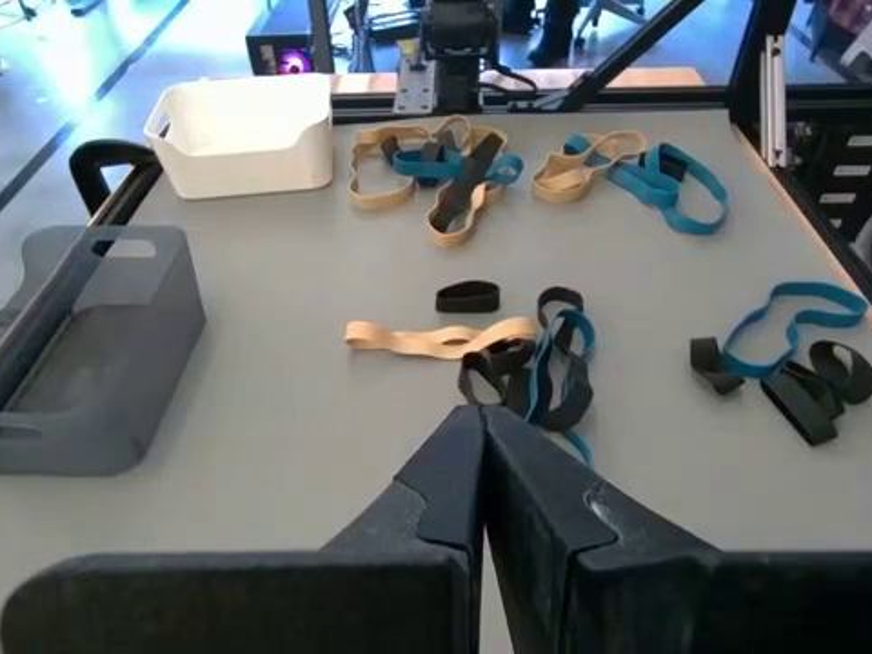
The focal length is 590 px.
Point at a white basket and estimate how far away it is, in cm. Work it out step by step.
Location: (211, 155)
Endpoints: (152, 142), (330, 131)
Apparent size = sqrt((330 - 152)**2 + (142 - 131)**2) = 178 px
Actual size ~ 18.4 cm
Depth = focal length * actual size / apparent size = 590 * 18.4 / 178 = 61.0 cm
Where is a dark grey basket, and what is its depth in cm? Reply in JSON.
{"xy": [69, 369], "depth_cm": 47.5}
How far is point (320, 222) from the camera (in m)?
0.615
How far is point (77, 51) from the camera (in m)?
3.420
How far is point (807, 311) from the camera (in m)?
0.479
